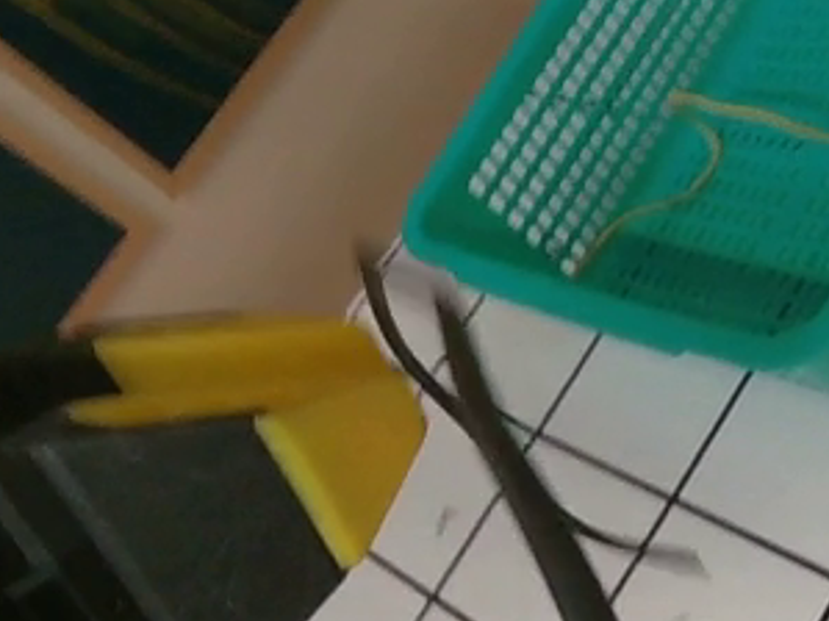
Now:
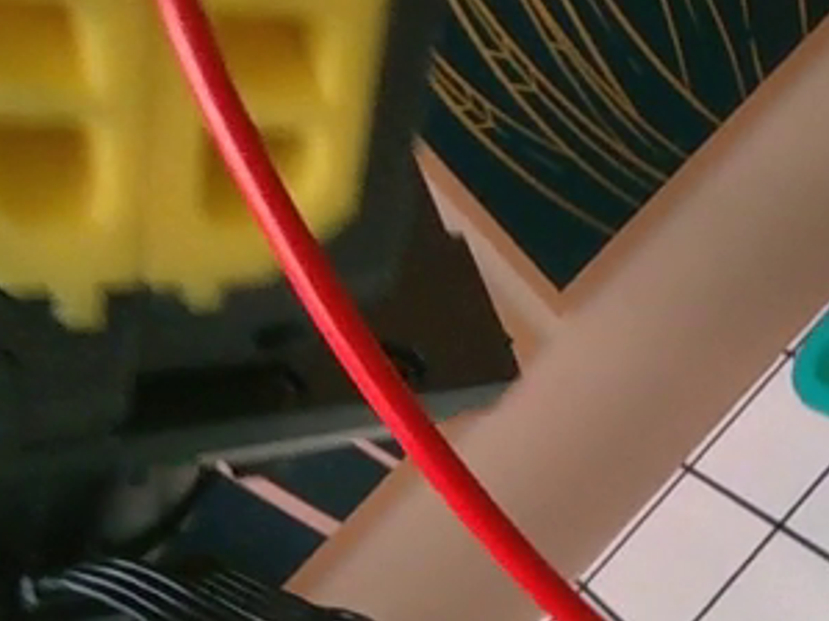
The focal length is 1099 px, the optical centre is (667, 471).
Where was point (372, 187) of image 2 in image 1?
moved
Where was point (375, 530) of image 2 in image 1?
hidden
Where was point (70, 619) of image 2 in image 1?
moved
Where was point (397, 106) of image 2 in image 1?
moved
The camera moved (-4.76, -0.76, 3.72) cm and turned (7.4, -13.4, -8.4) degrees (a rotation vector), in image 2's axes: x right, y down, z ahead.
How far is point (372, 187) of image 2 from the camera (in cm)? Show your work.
In image 1: it moved, so can't triangulate
Depth by eye ~ 10.6 cm
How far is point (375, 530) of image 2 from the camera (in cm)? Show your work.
In image 1: hidden, so can't triangulate
Depth by eye ~ 69.0 cm
